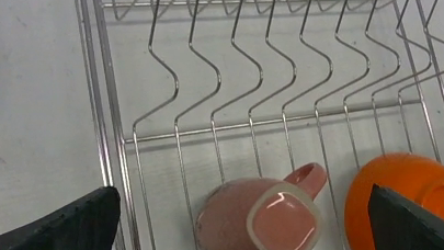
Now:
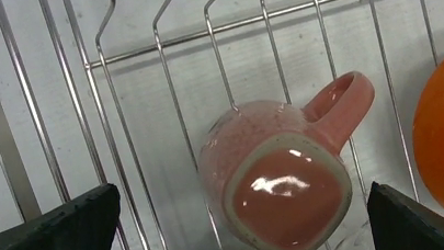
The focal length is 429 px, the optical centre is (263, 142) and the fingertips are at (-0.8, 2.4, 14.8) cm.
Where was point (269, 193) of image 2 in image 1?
[276, 218]
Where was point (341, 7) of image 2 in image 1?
[296, 126]
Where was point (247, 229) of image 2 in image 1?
[262, 241]
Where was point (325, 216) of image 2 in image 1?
[306, 238]
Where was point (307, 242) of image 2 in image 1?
out of view
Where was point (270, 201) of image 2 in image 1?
[276, 223]
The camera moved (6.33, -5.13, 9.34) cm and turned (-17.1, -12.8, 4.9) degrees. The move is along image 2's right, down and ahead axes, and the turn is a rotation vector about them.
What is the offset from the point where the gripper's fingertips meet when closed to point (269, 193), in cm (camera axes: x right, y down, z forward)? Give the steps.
Match in image 1: (276, 218)
Lens distortion: small
With the camera's turn undone = (276, 218) rotated by (17.1, 12.8, -4.9) degrees = (375, 83)
Parallax in y = 83 − 193 = -110 px
Pixels from centre = 83 − 142 = -59 px
Depth = (focal length × move down − pixels from centre × move ahead) ÷ parallax = (429 × (-5.13) − (-59) × 9.34) ÷ (-110) = (-2200.77 − (-551.06)) ÷ (-110) = -1649.71 ÷ (-110) = 15.0 cm
Right of the camera = (x − centre x) × depth ÷ focal length = (269 − 263) × 15.0 ÷ 429 = 0.2 cm
Down from the camera = (y − centre y) × depth ÷ focal length = (193 − 142) × 15.0 ÷ 429 = 1.8 cm
Offset = (right, down, depth) − fingertips = (0.2, 1.8, 15.0) − (-0.8, 2.4, 14.8) = (1.0, -0.6, 0.2) cm
If I closed now, would that point be between the fingertips? maybe
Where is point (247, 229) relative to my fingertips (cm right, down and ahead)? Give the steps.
Match in image 1: (262, 241)
Lens distortion: small
With the camera's turn undone = (262, 241) rotated by (17.1, 12.8, -4.9) degrees = (362, 107)
Parallax in y = 107 − 229 = -122 px
Pixels from centre = 107 − 142 = -35 px
Depth = (focal length × move down − pixels from centre × move ahead) ÷ parallax = (429 × (-5.13) − (-35) × 9.34) ÷ (-122) = (-2200.77 − (-326.9)) ÷ (-122) = -1873.87 ÷ (-122) = 15.4 cm
Right of the camera = (x − centre x) × depth ÷ focal length = (247 − 263) × 15.4 ÷ 429 = -0.6 cm
Down from the camera = (y − centre y) × depth ÷ focal length = (229 − 142) × 15.4 ÷ 429 = 3.1 cm
Offset = (right, down, depth) − fingertips = (-0.6, 3.1, 15.4) − (-0.8, 2.4, 14.8) = (0.2, 0.7, 0.6) cm
If I closed now, would that point be between the fingertips? yes
